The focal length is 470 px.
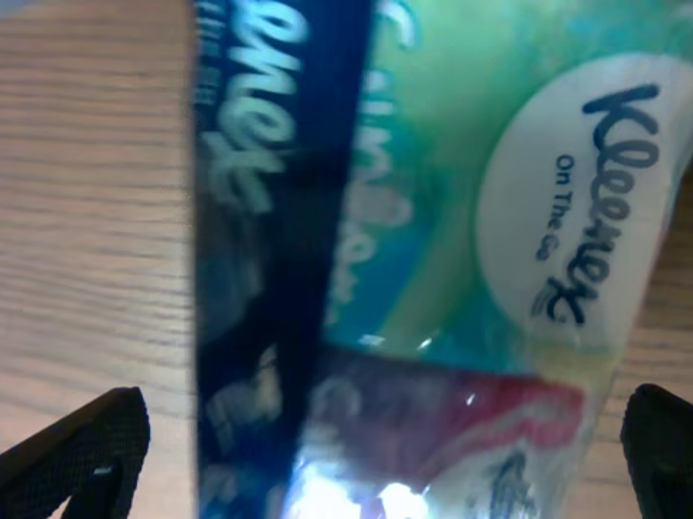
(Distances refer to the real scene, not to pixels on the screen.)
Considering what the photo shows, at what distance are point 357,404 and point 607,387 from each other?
0.037m

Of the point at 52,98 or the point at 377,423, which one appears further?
the point at 52,98

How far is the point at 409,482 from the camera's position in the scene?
0.239ft

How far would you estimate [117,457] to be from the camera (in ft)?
0.302

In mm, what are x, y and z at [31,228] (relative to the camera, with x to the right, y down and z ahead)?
(-97, -10, 153)

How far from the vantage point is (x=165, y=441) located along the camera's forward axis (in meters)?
0.168

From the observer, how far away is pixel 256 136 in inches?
2.42

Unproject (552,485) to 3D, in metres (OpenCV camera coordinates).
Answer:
(0.032, 0.035, 0.070)

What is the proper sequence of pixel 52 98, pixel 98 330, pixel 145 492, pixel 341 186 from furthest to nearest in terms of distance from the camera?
1. pixel 145 492
2. pixel 98 330
3. pixel 52 98
4. pixel 341 186

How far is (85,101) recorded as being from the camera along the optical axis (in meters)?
0.134

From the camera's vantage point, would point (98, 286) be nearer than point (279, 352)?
No

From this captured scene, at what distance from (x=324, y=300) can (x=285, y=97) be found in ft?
0.090

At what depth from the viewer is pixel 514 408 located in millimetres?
66

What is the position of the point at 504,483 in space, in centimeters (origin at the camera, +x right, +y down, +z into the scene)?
(2.4, 3.5, 7.0)

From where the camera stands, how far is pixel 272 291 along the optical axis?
68mm

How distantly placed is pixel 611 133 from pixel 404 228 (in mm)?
27

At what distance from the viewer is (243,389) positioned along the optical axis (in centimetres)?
7.4

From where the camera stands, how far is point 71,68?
132 millimetres

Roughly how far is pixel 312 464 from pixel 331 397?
0.043 feet

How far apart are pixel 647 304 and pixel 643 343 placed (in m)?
0.011

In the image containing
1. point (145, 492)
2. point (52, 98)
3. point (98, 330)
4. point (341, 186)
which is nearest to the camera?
point (341, 186)

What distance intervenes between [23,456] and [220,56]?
64 millimetres

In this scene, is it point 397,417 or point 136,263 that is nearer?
point 397,417
